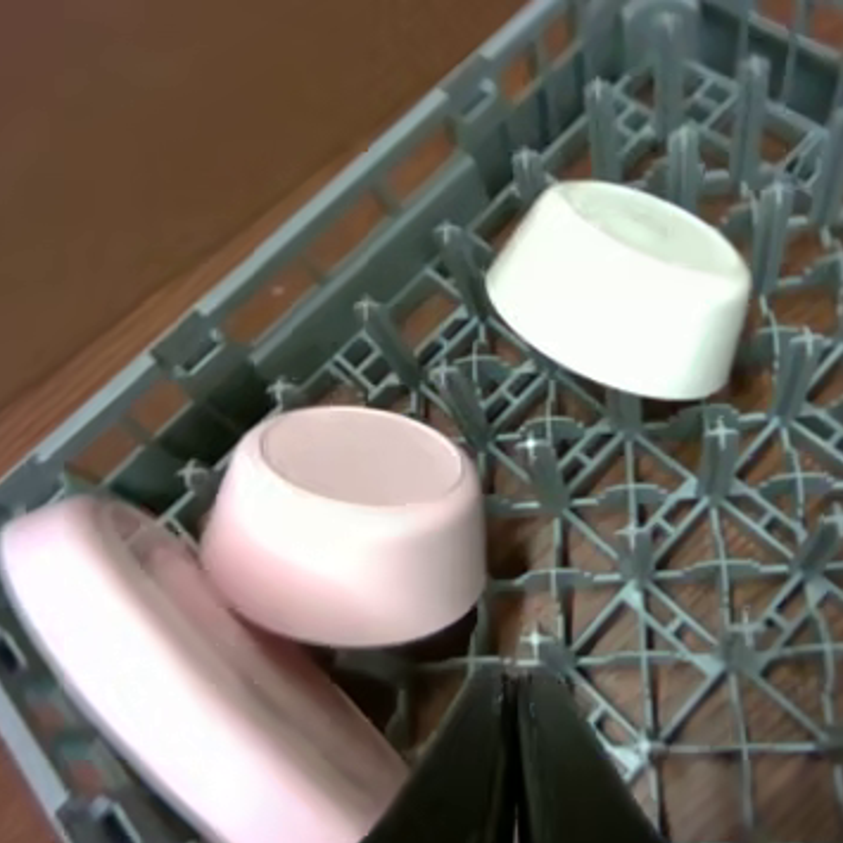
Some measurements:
If this photo were flipped top-to-bottom, on which side would the pale plate at (167, 689) appear, left or right?
=> left
In photo terms, if a rope tied to the pale plate at (167, 689) is pulled rightwards, does the pale plate at (167, 689) move away from the centre or toward the centre?
=> toward the centre
